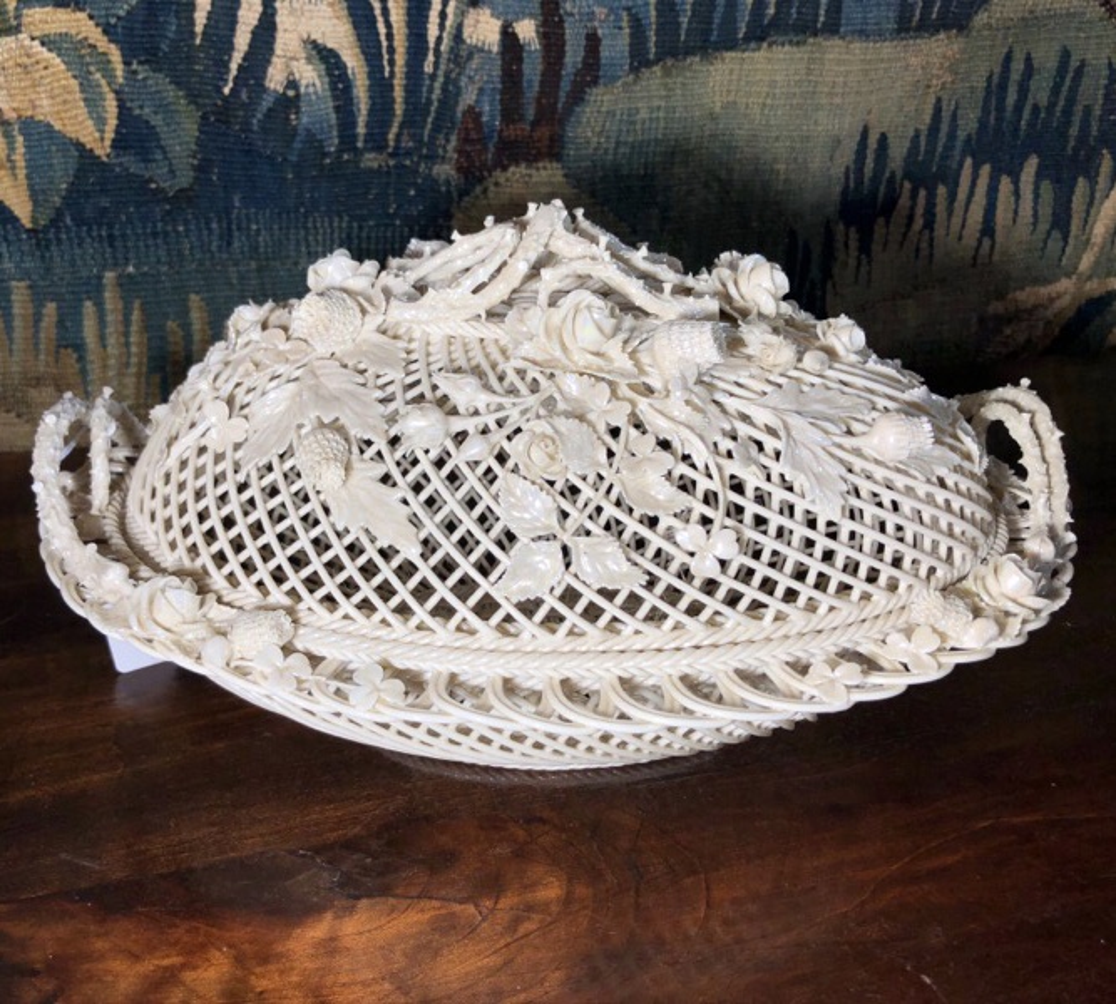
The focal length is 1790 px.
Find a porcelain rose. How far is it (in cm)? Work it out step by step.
Position in the image: (581, 338)
Opposite edges: (537, 330), (626, 348)
Apparent size = √((626 - 537)² + (348 - 330)²) = 91 px
Real size ≈ 2.6 cm
Distance from the camera = focal length · real size / apparent size = 1790 · 2.6 / 91 = 51.1 cm
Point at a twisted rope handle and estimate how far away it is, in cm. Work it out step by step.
Position in the image: (69, 487)
Opposite edges: (71, 604), (87, 402)
Apparent size = √((87 - 71)² + (604 - 402)²) = 203 px
Real size ≈ 6.5 cm
Distance from the camera = focal length · real size / apparent size = 1790 · 6.5 / 203 = 57.3 cm
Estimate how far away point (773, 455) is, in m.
0.516
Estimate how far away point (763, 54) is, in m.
0.721
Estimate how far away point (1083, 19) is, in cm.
76.0
